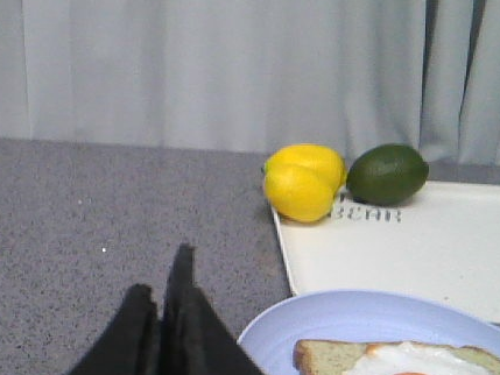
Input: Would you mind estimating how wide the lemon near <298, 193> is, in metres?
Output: 0.071 m
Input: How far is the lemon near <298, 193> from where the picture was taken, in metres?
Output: 0.571 m
